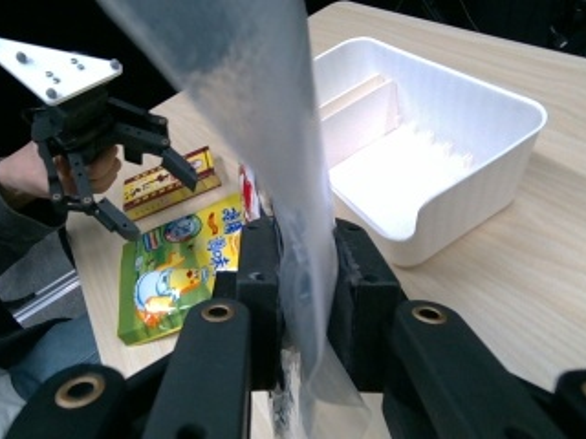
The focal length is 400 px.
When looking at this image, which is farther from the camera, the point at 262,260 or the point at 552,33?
the point at 552,33

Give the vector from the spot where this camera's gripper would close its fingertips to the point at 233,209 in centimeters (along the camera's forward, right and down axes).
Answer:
(31.8, -6.5, -1.7)

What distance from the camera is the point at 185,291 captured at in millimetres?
363

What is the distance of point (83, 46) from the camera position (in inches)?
40.09

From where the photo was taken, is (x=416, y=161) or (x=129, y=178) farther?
(x=129, y=178)

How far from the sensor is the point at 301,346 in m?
0.08

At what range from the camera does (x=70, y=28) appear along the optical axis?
0.98 meters

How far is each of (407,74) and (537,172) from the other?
0.15 meters

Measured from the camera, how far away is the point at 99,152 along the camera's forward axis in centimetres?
34.7

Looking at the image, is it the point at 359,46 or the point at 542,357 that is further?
the point at 359,46

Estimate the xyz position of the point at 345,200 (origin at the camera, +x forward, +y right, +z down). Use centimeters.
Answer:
(34.7, 4.4, -1.6)

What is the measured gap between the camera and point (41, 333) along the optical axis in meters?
0.54

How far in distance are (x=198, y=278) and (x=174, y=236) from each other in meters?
0.07

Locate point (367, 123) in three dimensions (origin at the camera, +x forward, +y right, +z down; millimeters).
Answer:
(436, 79, -103)

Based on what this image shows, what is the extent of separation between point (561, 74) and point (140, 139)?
452 mm

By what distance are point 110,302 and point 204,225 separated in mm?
127

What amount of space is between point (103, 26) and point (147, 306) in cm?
95.9

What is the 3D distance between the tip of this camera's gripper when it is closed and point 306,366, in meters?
0.04

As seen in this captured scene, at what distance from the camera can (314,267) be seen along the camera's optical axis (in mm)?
82

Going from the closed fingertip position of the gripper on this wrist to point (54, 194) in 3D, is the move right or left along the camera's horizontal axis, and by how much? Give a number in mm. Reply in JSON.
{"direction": "left", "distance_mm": 186}

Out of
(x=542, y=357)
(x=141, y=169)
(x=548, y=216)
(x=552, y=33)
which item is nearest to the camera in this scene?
(x=542, y=357)

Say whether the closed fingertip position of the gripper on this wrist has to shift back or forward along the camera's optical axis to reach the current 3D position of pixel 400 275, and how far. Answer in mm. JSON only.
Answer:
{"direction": "forward", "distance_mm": 232}

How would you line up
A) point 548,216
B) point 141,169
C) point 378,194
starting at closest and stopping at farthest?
point 548,216
point 378,194
point 141,169

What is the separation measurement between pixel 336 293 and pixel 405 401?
0.079ft

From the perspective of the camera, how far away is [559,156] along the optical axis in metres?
0.39

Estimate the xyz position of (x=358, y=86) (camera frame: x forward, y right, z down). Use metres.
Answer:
(0.431, 0.068, -0.142)

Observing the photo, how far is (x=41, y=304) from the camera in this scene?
51.31 inches
